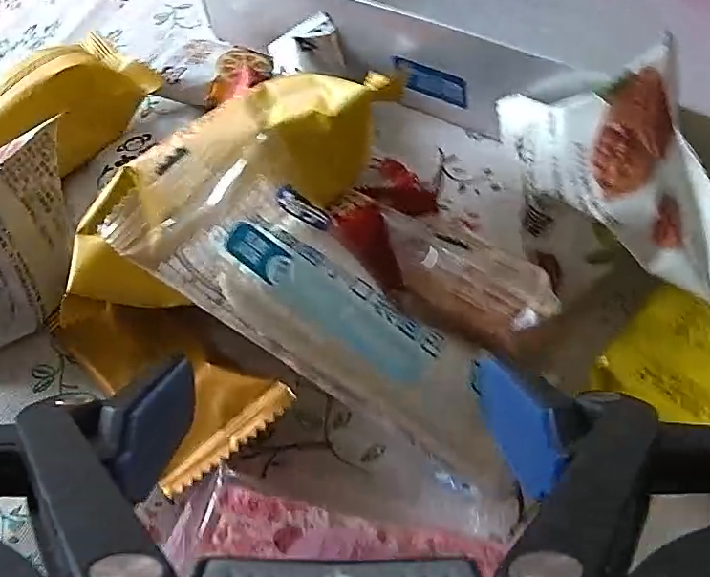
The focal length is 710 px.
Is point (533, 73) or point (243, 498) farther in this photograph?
point (533, 73)

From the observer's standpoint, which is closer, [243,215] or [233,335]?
[243,215]

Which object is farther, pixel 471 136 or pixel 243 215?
pixel 471 136

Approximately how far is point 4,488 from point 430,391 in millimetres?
103

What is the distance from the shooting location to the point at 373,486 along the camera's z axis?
19.0 centimetres

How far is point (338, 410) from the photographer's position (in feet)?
0.67

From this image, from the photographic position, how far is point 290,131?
0.18 m

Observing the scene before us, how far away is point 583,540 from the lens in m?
0.06

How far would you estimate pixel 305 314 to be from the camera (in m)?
0.16

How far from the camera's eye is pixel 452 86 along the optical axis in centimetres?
24.8

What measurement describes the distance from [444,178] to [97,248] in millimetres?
124

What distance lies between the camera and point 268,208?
17.2 cm

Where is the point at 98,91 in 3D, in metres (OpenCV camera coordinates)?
(-0.101, -0.076, 0.259)

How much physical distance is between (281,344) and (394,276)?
3.6 centimetres

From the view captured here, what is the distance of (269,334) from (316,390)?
0.05 metres

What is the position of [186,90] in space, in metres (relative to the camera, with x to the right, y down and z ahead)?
(-0.068, -0.079, 0.273)

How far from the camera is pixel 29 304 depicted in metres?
0.23

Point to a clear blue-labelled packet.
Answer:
[321,304]

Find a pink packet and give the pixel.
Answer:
(321, 523)
